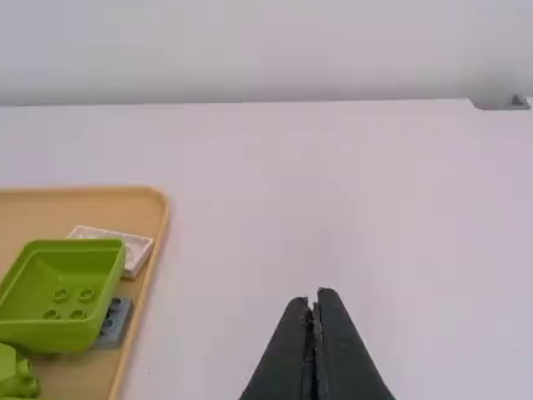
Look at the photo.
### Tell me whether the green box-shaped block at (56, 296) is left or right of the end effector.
left

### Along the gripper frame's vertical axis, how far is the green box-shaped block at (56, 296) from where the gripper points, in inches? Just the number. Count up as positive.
-5.3

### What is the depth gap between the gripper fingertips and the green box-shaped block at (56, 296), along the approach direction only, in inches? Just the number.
5.7

